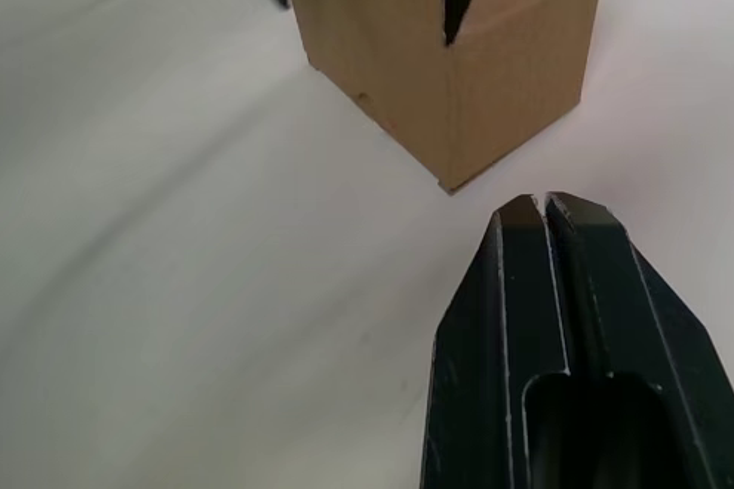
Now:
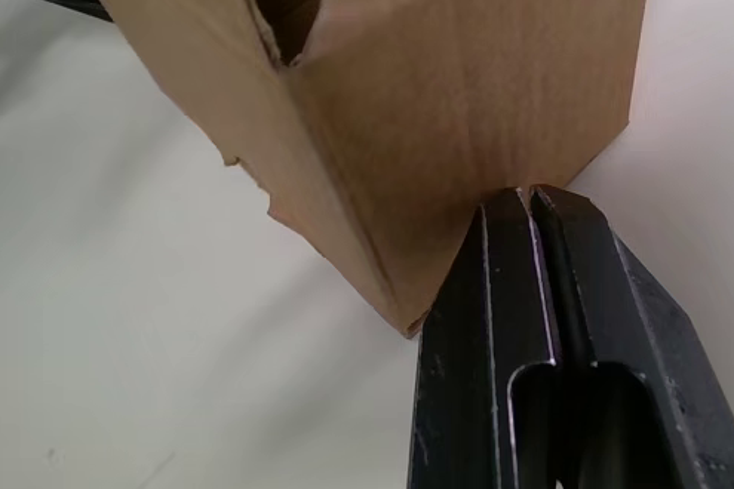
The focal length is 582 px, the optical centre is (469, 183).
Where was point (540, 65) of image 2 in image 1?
[547, 71]
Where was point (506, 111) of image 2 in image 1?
[531, 90]
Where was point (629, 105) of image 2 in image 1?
[584, 96]
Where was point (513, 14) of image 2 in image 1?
[541, 48]
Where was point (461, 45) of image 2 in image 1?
[521, 59]
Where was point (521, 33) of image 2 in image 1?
[542, 56]
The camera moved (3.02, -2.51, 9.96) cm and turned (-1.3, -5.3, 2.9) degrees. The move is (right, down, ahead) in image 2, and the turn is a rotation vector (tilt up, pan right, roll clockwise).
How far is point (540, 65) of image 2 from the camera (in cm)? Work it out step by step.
Match in image 1: (547, 71)
Lens distortion: small
Without the rotation = (547, 71) rotated by (1.3, 5.3, -2.9) degrees = (597, 50)
Shift in x = 597 - 540 = 57 px
Pixels from centre = 597 - 469 = 128 px
Depth = (focal length * move right - pixels from centre * move ahead) / shift = (582 * 3.02 - 128 * 9.96) / 57 = (1757.64 - 1274.88) / 57 = 482.76 / 57 = 8.5 cm
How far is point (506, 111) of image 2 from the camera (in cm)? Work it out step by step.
Match in image 1: (531, 90)
Lens distortion: small
Without the rotation = (531, 90) rotated by (1.3, 5.3, -2.9) degrees = (581, 71)
Shift in x = 581 - 506 = 75 px
Pixels from centre = 581 - 469 = 112 px
Depth = (focal length * move right - pixels from centre * move ahead) / shift = (582 * 3.02 - 112 * 9.96) / 75 = (1757.64 - 1115.52) / 75 = 642.12 / 75 = 8.6 cm
